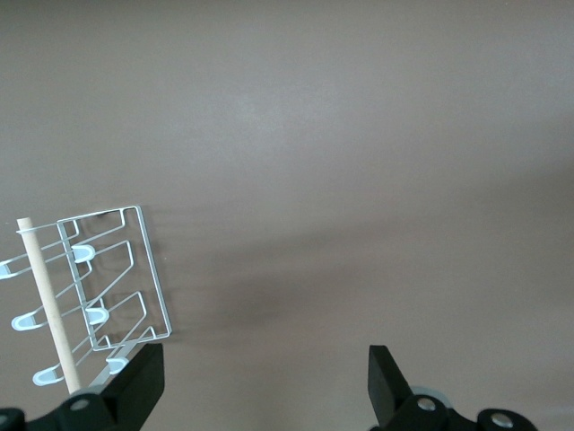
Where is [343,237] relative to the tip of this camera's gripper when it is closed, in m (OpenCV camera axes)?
(0.100, -0.032, 0.423)

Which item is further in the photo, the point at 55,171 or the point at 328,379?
the point at 328,379

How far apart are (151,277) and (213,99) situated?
0.310 meters

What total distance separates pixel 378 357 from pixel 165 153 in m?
0.504

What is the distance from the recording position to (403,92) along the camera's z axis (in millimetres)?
557

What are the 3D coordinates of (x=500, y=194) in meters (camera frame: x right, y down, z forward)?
(0.359, -0.042, 0.587)

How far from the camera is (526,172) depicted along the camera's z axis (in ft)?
1.914

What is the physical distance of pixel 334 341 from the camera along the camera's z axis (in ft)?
2.012

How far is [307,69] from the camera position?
546 millimetres

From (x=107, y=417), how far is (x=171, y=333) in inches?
21.39

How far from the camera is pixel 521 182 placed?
586 millimetres

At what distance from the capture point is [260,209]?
0.575 meters

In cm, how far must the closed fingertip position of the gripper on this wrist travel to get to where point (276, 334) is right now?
46.4

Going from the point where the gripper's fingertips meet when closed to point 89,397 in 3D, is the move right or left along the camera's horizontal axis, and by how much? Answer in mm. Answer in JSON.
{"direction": "left", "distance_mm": 56}

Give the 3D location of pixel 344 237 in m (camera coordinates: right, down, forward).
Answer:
(0.093, 0.031, 0.587)

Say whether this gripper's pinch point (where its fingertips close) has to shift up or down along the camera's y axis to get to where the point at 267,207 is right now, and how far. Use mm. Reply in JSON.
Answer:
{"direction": "up", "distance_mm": 81}

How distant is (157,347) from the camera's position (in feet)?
0.522

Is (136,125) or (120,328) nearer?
(136,125)

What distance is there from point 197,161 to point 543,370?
0.726 metres

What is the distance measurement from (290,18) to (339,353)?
0.562 m

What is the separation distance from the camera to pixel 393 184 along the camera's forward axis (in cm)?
57.8

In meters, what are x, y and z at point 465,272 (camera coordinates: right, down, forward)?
(0.308, 0.093, 0.605)

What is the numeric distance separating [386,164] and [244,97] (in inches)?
9.97

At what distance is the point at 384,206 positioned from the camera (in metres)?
0.582
